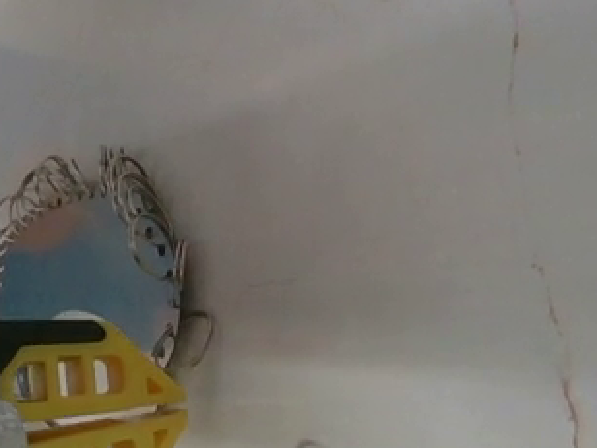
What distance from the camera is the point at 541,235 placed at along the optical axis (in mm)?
157

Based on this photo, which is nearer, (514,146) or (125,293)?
(514,146)

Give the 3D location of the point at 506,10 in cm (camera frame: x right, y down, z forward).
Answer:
(4.4, -4.5, 16.9)

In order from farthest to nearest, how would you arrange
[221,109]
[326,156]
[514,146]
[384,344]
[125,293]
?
[125,293] > [221,109] > [326,156] > [384,344] > [514,146]

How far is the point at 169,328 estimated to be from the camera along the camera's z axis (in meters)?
0.250

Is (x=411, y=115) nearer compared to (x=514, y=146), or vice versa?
(x=514, y=146)

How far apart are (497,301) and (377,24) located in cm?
7.8

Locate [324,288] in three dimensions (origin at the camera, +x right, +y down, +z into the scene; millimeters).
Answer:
(7, 17, 203)

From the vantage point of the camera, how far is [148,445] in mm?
210

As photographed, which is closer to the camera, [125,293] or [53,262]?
[125,293]

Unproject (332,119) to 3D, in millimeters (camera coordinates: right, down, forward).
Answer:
(9, -28, 207)

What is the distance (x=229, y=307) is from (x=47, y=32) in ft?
0.651

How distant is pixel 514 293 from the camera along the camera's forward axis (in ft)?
0.526

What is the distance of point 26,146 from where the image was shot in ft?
1.214

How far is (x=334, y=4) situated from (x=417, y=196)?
6.2 centimetres

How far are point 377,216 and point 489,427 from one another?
58 millimetres

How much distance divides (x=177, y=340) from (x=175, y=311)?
0.44 inches

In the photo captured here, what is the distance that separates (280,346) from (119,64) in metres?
0.147

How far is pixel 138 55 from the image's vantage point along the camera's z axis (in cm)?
29.0

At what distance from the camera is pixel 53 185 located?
331 mm

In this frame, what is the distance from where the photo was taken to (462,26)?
0.177 meters

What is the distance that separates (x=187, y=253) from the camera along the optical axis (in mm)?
254

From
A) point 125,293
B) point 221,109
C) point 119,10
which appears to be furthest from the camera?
point 119,10
